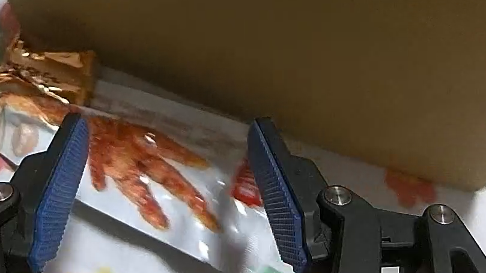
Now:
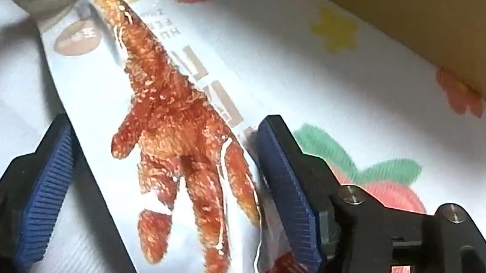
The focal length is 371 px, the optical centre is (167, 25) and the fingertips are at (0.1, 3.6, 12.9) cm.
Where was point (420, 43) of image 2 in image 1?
[366, 152]
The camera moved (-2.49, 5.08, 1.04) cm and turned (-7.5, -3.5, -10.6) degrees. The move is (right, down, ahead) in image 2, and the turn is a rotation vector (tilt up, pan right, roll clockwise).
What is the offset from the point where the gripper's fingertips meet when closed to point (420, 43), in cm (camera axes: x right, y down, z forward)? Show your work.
Same point in image 1: (366, 152)
Lens distortion: too large to triangulate
Depth by eye ≈ 14.5 cm
Right of the camera ≈ 11.9 cm
Down from the camera ≈ 0.8 cm
From the fingertips = (right, down, depth) − fingertips = (11.9, 0.8, 14.5) − (0.1, 3.6, 12.9) = (11.8, -2.8, 1.6) cm
If I closed now, would that point be between the fingertips? no
